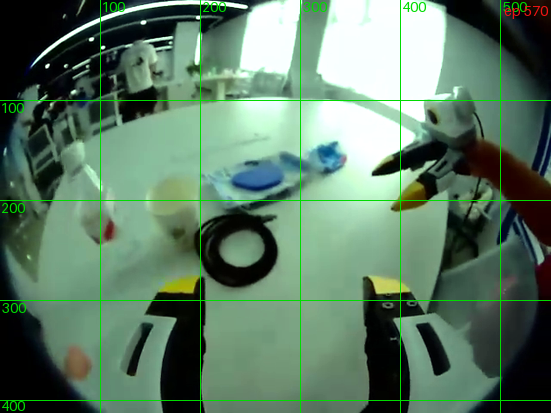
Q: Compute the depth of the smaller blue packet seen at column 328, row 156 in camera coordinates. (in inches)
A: 18.4
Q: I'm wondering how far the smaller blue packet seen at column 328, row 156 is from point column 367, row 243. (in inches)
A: 10.7
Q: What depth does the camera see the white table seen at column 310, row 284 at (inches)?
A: 8.4
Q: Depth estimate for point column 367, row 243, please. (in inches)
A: 10.9
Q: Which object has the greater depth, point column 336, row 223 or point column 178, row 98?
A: point column 178, row 98
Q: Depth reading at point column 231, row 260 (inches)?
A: 8.8
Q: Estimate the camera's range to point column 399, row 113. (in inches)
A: 66.4
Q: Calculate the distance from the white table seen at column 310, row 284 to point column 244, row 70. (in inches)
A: 152.6
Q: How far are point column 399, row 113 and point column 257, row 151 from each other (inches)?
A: 83.9
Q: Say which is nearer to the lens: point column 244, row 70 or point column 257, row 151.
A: point column 257, row 151
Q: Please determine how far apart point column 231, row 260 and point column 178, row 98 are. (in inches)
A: 120.7
